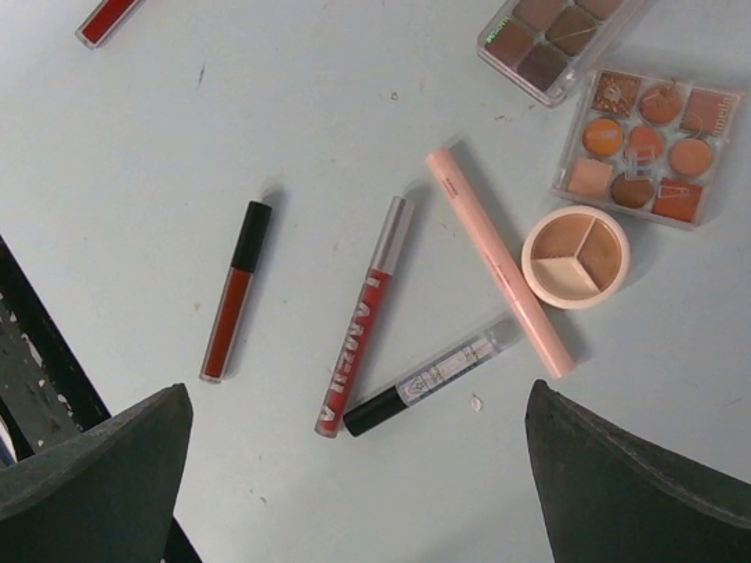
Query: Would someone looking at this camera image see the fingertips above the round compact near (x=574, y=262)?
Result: No.
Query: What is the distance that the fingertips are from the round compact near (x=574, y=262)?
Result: 7.0 inches away.
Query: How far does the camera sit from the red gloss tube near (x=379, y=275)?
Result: Maybe 12.2 inches.
